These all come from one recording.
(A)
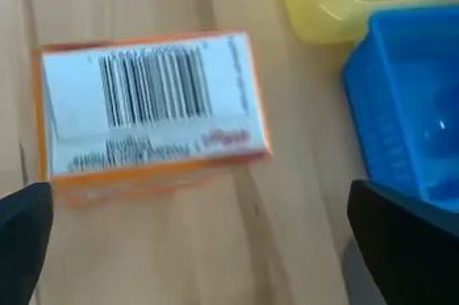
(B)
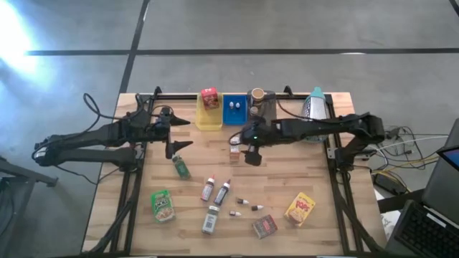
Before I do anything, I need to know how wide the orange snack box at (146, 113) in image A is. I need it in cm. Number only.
4.2
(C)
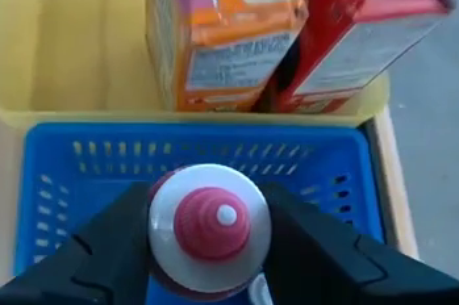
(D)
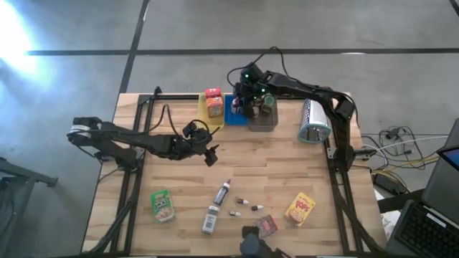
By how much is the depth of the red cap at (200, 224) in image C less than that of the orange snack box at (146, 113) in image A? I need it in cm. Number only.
4.0
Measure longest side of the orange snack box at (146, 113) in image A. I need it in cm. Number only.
6.8
